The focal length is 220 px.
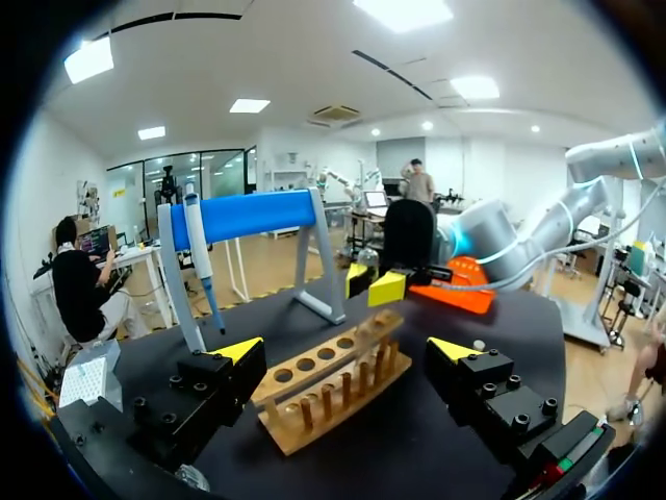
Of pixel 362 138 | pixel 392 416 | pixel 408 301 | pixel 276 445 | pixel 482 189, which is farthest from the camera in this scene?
pixel 362 138

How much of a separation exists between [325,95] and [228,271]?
3071 millimetres

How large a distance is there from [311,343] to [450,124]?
4855 millimetres

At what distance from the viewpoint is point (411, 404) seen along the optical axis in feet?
0.826

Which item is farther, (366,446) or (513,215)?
(513,215)

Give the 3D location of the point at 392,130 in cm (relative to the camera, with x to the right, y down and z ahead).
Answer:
(117.2, -313.9, 458.8)

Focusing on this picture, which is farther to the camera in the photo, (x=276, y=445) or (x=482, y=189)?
(x=482, y=189)

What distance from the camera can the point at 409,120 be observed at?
3.698 metres

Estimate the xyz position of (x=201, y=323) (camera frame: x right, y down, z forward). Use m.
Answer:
(-0.328, 0.144, 0.418)

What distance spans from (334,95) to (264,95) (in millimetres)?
1100

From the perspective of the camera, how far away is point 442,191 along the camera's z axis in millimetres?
4879

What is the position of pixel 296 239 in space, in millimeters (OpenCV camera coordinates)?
(-983, -445, 4438)

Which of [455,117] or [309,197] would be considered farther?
[455,117]

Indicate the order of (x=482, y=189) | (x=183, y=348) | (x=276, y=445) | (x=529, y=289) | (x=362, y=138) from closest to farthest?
(x=276, y=445) < (x=183, y=348) < (x=529, y=289) < (x=482, y=189) < (x=362, y=138)

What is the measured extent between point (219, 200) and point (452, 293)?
0.531m

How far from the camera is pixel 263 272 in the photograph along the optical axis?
2776 mm

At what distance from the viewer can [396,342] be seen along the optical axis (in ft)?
0.946

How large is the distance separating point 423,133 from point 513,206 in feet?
9.041

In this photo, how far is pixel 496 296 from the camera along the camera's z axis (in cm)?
53.2

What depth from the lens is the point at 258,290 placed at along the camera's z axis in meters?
2.290

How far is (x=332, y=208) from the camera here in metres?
3.213

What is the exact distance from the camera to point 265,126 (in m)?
3.998

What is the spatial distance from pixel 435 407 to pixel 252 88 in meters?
3.605
